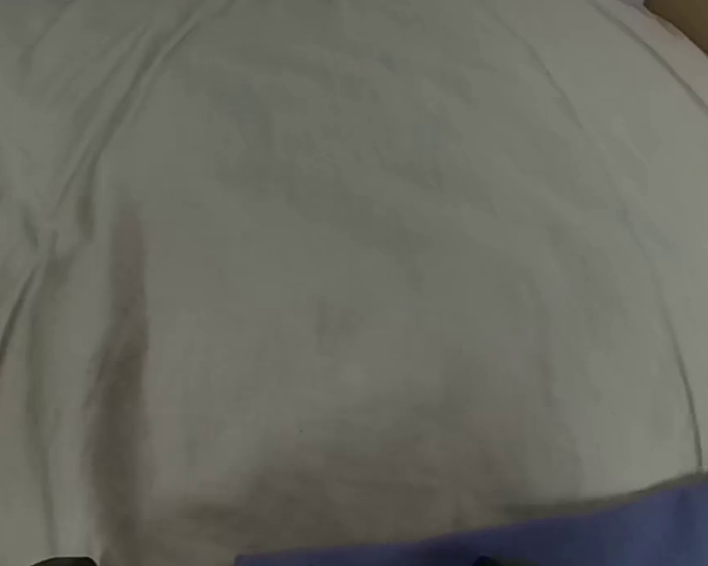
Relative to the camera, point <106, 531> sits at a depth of 3.9 in.
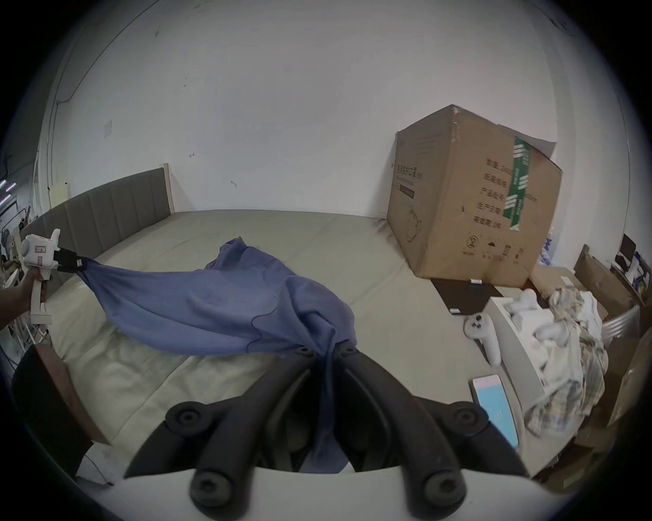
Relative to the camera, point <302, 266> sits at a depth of 21.8 in.
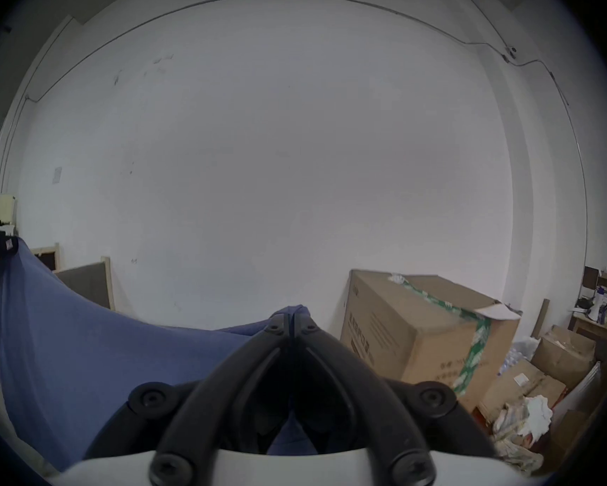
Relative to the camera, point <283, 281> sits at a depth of 38.6 in.
